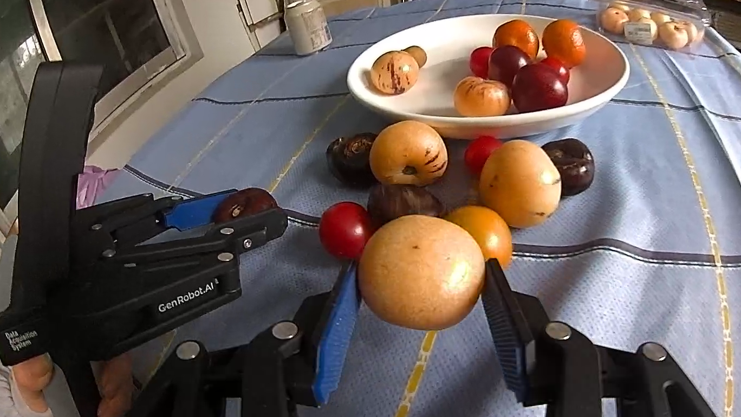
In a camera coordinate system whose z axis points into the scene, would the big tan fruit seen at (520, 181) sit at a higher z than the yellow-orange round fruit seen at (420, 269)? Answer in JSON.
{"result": "yes"}
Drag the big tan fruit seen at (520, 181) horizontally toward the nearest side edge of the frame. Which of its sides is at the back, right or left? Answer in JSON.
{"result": "left"}
